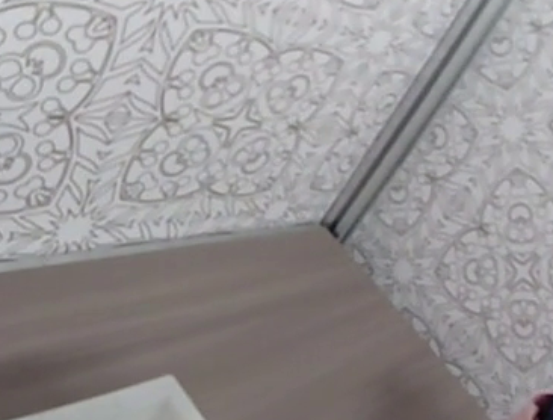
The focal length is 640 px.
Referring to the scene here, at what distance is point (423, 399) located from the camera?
1.796ft

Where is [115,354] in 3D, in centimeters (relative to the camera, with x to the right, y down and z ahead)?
(-10.9, 9.7, 41.2)

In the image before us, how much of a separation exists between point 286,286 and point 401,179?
222 mm

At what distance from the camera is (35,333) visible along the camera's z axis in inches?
15.33

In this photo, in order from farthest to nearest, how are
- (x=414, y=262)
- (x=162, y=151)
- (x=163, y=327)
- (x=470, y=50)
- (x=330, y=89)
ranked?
(x=414, y=262)
(x=470, y=50)
(x=330, y=89)
(x=162, y=151)
(x=163, y=327)

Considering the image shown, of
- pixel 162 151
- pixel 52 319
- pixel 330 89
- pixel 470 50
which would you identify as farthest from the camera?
pixel 470 50

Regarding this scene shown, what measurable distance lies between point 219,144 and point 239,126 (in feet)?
0.075

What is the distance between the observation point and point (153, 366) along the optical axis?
0.421m

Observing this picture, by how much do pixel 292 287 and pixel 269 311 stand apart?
0.168ft

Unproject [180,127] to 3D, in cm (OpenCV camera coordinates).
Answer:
(-7.4, -6.5, 49.0)

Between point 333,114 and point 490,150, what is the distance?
0.178 m

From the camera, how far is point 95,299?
0.443 m

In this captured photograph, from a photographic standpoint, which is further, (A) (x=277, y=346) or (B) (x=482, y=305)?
(B) (x=482, y=305)

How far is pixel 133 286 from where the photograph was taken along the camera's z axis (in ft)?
1.556

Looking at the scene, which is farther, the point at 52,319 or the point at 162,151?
the point at 162,151

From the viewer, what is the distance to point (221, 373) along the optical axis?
17.71 inches

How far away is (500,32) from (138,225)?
0.426 m

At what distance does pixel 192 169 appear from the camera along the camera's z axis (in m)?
0.533

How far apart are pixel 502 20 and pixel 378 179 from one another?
9.15 inches

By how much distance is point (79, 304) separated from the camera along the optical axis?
1.416ft

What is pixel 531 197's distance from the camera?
62.2 cm

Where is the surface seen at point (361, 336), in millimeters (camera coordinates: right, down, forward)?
(81, 115, 578)

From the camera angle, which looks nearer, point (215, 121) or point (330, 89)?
point (215, 121)
